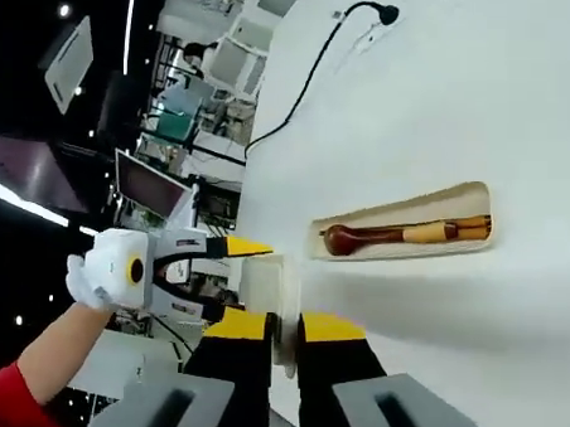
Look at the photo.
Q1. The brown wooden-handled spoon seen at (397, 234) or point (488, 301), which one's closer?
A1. point (488, 301)

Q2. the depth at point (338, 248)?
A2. 30.5 centimetres

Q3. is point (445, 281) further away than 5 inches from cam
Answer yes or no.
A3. yes

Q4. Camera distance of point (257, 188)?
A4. 62.3 centimetres

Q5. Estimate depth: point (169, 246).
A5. 25.9 centimetres

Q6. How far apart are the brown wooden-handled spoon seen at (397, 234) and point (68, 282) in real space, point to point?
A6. 31.5 centimetres

